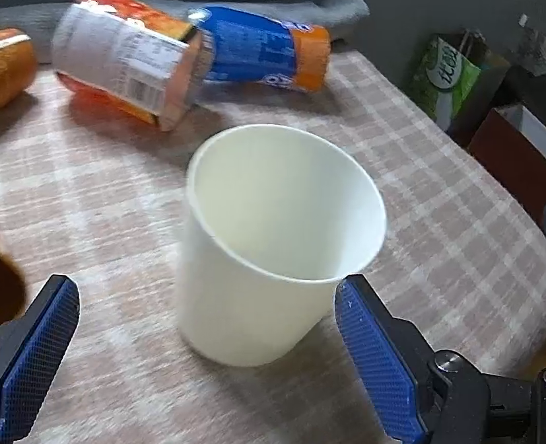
(1) depth from camera for the spot located at (127, 61)
A rough figure will do.
Solution: 225 millimetres
(2) What's the additional depth of the point at (403, 278) compared with the plaid blanket located at (150, 394)? A rough figure will do.
Solution: 86 millimetres
(3) What distance separates the blue-and-orange bottle located at (262, 51) from the camera? A rough figure will do.
Solution: 304 millimetres
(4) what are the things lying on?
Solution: a checked cloth
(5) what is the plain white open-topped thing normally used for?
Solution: drinking
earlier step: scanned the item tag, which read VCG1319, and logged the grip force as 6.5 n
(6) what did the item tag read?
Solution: it read VCG1319
(7) What's the depth of the point at (139, 45) in this frame? A rough figure will do.
Solution: 224 millimetres
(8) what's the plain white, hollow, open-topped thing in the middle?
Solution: cup
